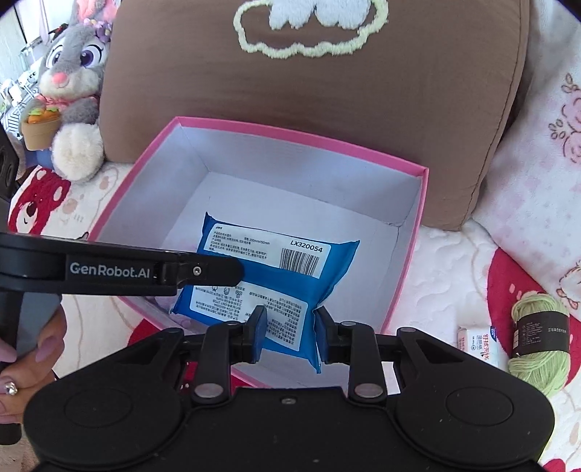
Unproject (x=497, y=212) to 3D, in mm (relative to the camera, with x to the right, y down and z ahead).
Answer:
(230, -43, 229)

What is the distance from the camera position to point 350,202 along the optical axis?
29.6cm

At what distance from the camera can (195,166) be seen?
1.130 feet

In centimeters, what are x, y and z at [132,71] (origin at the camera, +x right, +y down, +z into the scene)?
(-22.9, -26.7, 28.5)

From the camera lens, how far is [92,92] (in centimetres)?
37.1

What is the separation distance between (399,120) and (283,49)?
121 millimetres

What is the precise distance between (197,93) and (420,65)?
23.8 cm

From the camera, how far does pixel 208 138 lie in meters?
0.29

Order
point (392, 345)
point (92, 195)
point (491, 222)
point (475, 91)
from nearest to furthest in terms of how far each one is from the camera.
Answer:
1. point (392, 345)
2. point (475, 91)
3. point (491, 222)
4. point (92, 195)

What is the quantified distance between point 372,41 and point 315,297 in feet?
0.63

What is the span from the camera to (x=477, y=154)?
18.9 cm

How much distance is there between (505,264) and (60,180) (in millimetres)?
825

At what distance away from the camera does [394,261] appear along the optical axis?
0.783 feet

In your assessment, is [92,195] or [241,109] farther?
[92,195]

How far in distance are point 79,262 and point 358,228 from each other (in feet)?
0.90

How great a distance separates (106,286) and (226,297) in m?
0.09

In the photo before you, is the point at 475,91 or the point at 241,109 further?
the point at 241,109

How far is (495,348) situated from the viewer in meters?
0.21

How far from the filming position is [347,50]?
16.6cm

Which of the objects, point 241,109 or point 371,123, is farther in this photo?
point 241,109

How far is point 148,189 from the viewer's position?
0.28 m

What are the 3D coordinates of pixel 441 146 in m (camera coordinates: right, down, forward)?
(0.131, -0.090, 0.192)

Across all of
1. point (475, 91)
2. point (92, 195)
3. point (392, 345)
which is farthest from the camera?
point (92, 195)
